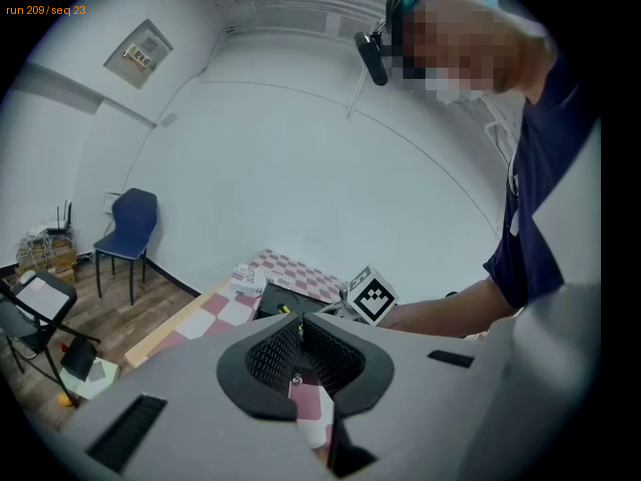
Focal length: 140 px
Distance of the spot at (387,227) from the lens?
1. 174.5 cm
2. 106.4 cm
2
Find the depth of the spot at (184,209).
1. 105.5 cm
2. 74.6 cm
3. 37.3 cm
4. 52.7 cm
1
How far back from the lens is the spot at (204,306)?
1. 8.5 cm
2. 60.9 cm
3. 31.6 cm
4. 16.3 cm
3
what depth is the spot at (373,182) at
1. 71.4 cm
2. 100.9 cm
2
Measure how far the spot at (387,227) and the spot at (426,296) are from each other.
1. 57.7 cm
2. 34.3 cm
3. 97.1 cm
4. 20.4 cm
3
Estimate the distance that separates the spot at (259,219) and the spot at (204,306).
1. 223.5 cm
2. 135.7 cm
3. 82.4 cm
3
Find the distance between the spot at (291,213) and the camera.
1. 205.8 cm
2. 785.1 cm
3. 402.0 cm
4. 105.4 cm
4
